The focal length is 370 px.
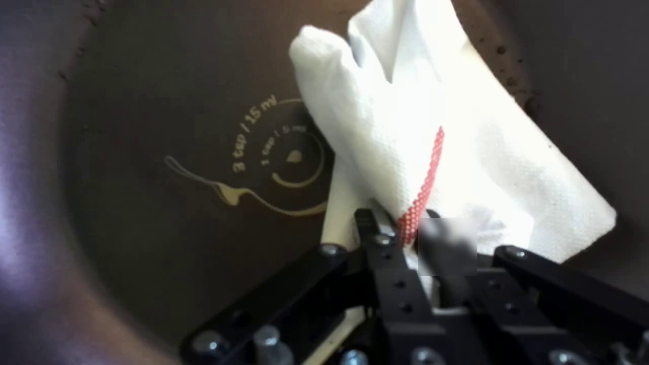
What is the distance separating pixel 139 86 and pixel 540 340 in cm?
18.9

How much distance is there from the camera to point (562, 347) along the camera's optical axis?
2.96 inches

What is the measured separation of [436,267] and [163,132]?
0.462 ft

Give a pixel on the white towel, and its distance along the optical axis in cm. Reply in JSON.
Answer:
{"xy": [390, 112], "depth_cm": 14.8}

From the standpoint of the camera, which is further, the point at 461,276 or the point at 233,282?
the point at 233,282

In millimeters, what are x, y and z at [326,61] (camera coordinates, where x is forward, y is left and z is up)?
(155, -1, 51)

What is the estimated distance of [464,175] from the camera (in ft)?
0.553

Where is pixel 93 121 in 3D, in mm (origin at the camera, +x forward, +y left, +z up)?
(184, 114, 31)

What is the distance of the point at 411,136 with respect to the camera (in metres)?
0.147

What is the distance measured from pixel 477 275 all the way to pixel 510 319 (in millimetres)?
18

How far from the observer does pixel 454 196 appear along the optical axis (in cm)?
16.3

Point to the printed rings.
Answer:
[294, 156]

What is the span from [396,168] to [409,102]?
0.106 ft

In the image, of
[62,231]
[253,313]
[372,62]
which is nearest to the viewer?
[253,313]

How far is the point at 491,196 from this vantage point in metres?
0.168

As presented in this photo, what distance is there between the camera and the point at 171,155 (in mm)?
183

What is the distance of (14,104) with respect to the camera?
182 mm

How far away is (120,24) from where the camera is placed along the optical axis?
18.0 cm

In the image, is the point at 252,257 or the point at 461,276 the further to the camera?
the point at 252,257
